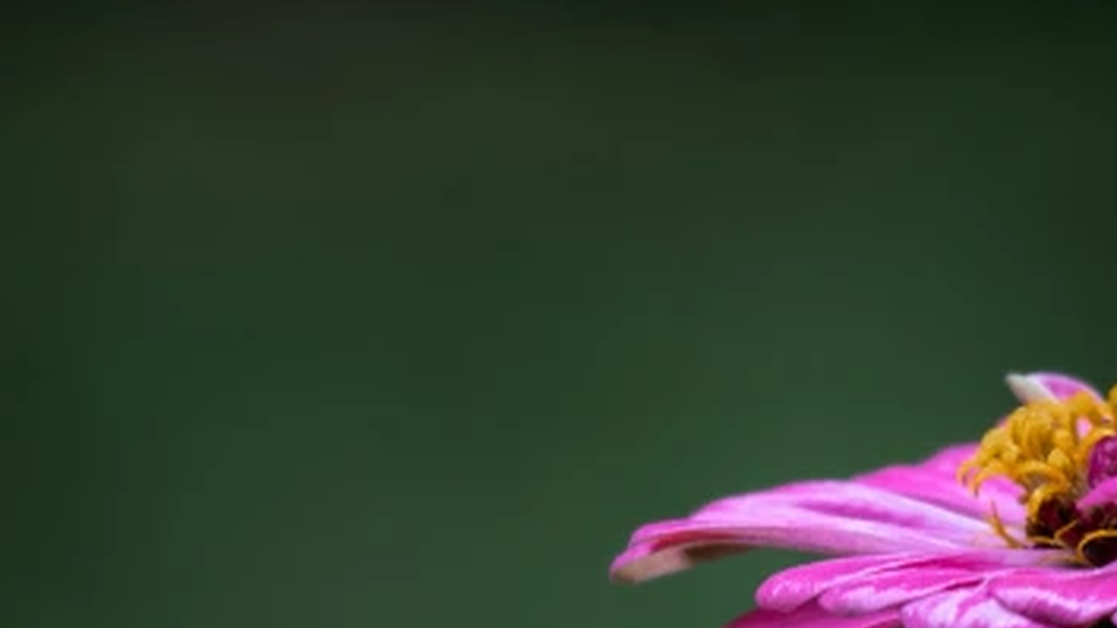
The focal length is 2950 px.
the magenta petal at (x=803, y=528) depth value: 167 millimetres.
